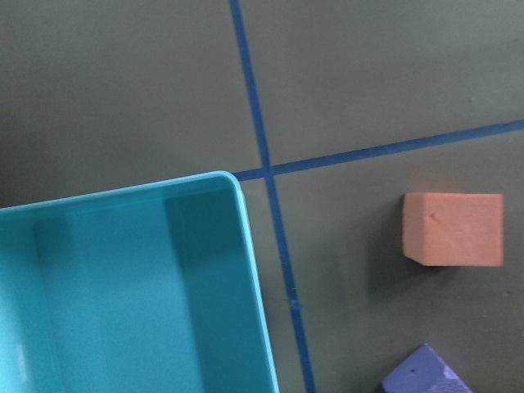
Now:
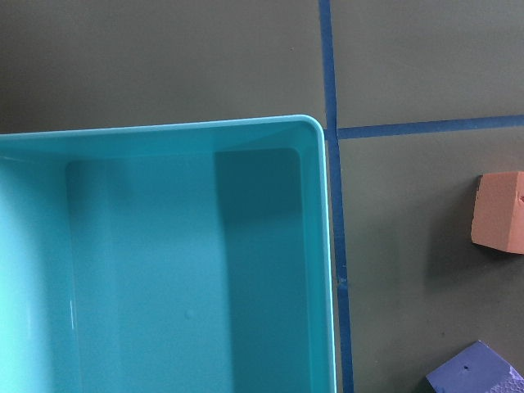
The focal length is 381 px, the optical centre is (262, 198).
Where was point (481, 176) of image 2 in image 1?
[404, 195]
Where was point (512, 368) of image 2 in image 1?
[447, 369]
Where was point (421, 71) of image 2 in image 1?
[339, 107]
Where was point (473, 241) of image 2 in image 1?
[404, 254]
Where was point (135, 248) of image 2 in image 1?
[104, 294]
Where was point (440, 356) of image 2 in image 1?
[390, 362]
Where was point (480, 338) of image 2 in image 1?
[425, 341]
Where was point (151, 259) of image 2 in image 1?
[119, 302]
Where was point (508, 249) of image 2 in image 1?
[426, 262]
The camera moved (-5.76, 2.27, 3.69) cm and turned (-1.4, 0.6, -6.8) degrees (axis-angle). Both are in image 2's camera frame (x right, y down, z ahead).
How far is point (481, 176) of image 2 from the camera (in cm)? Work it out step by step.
Match in image 1: (404, 195)
Lens distortion: small
Corrected for the turn = (404, 195) rotated by (1.4, -0.6, 6.8) degrees = (399, 202)
Parallax in x = 399 - 481 = -82 px
Pixels from centre = 399 - 262 = 137 px
Depth = (focal length * move right - pixels from centre * move ahead) / parallax = (381 * (-5.76) - 137 * 3.69) / (-82) = (-2194.56 - 505.53) / (-82) = -2700.09 / (-82) = 32.9 cm
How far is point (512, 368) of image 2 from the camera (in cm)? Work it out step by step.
Match in image 1: (447, 369)
Lens distortion: small
Corrected for the turn = (447, 369) rotated by (1.4, -0.6, 6.8) degrees = (419, 377)
Parallax in x = 419 - 512 = -93 px
Pixels from centre = 419 - 262 = 157 px
Depth = (focal length * move right - pixels from centre * move ahead) / parallax = (381 * (-5.76) - 157 * 3.69) / (-93) = (-2194.56 - 579.33) / (-93) = -2773.89 / (-93) = 29.8 cm
